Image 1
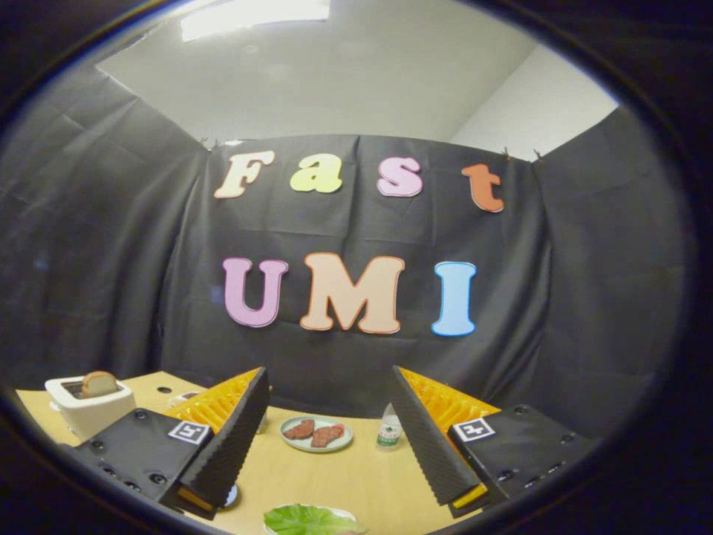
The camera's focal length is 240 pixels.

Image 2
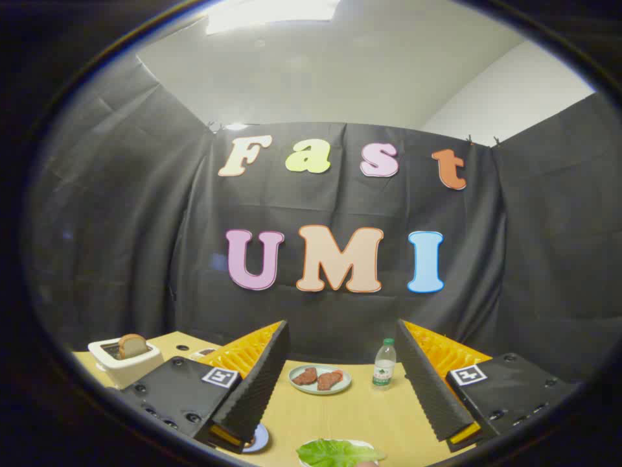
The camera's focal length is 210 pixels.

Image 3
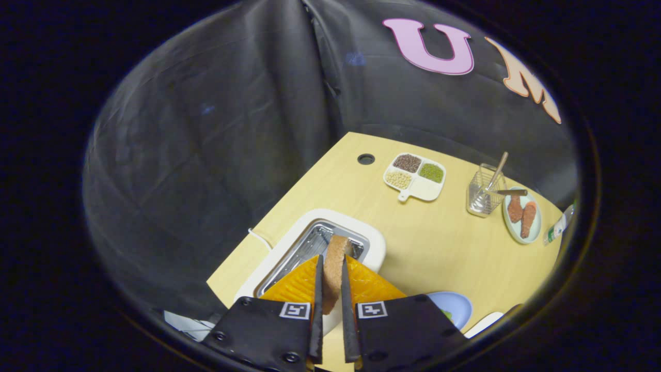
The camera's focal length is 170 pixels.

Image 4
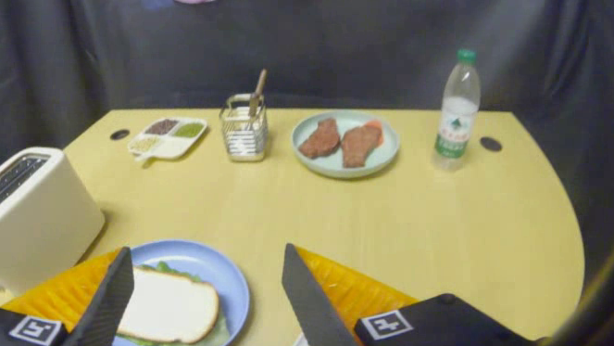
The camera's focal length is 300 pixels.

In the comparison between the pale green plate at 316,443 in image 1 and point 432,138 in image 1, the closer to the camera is the pale green plate at 316,443 in image 1.
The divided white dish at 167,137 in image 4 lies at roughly 0.592 metres from the camera.
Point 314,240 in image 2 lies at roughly 0.885 metres from the camera.
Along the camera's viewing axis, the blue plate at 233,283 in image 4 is 0.329 metres out.
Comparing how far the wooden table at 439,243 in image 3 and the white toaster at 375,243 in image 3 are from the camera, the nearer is the white toaster.
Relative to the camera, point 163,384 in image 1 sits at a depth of 0.555 metres.
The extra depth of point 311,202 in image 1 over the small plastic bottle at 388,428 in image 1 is 0.465 metres.
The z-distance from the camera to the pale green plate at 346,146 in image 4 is 0.558 metres.
